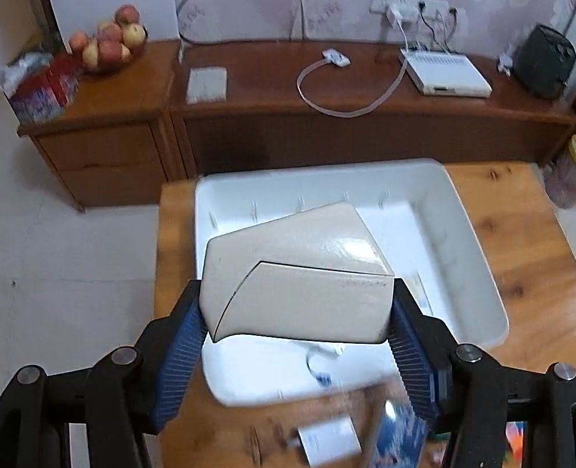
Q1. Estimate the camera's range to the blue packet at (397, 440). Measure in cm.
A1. Roughly 29.2 cm

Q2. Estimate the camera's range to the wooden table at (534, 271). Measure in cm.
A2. Roughly 42.6 cm

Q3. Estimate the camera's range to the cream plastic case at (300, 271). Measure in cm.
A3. Roughly 10.2 cm

